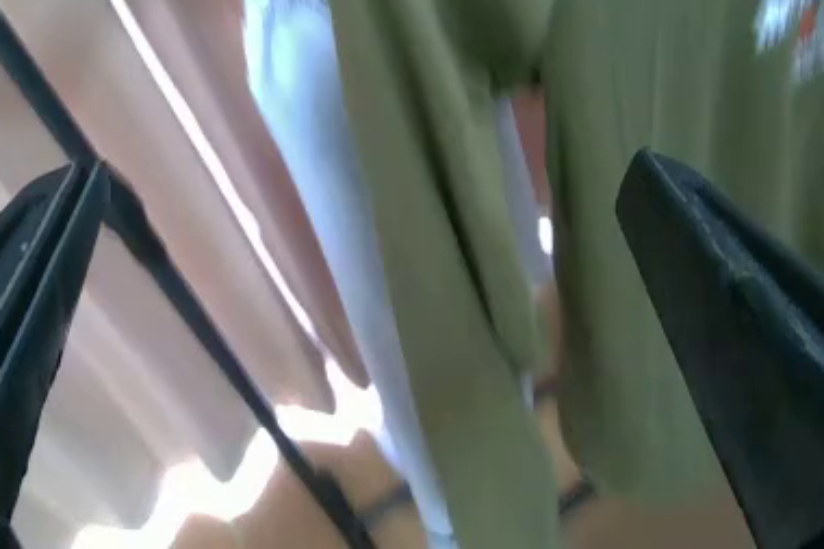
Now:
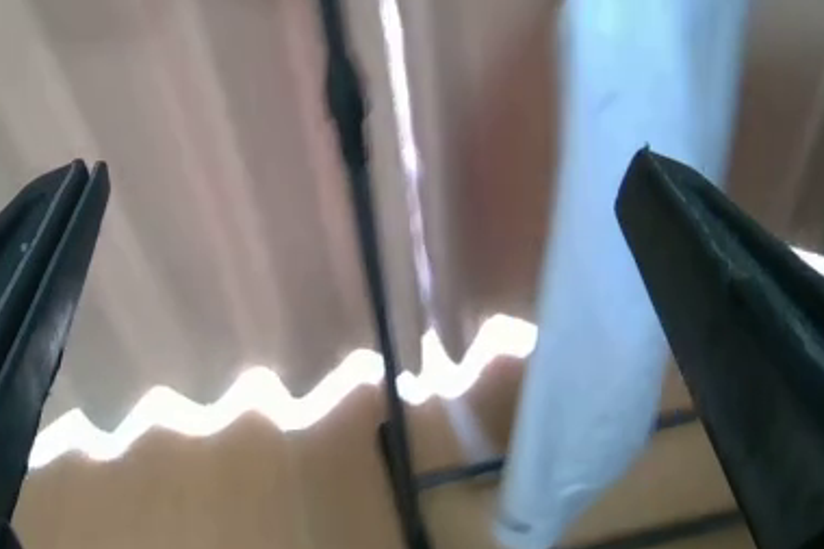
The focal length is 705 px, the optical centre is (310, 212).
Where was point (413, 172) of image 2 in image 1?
[253, 228]
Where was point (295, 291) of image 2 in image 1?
[183, 379]
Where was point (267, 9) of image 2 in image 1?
[43, 127]
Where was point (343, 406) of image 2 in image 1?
[276, 474]
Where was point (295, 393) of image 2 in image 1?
[223, 477]
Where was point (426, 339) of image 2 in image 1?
[329, 373]
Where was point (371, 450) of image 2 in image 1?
[313, 504]
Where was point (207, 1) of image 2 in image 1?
out of view
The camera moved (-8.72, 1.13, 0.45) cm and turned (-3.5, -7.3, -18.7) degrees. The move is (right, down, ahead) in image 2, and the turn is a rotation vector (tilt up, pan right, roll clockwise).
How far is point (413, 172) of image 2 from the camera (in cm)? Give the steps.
Match in image 1: (253, 228)
Lens distortion: small
Without the rotation = (253, 228) rotated by (3.5, 7.3, 18.7) degrees = (346, 181)
Shift in x = 346 - 413 = -67 px
Pixels from centre = 346 - 310 = 36 px
Depth = (focal length * move right - pixels from centre * move ahead) / shift = (705 * (-8.72) - 36 * 0.45) / (-67) = (-6147.6 - 16.2) / (-67) = -6163.8 / (-67) = 92.0 cm
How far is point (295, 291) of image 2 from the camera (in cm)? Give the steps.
Match in image 1: (183, 379)
Lens distortion: small
Without the rotation = (183, 379) rotated by (3.5, 7.3, 18.7) degrees = (235, 299)
Shift in x = 235 - 295 = -60 px
Pixels from centre = 235 - 310 = -75 px
Depth = (focal length * move right - pixels from centre * move ahead) / shift = (705 * (-8.72) - (-75) * 0.45) / (-60) = (-6147.6 - (-33.75)) / (-60) = -6113.85 / (-60) = 101.9 cm
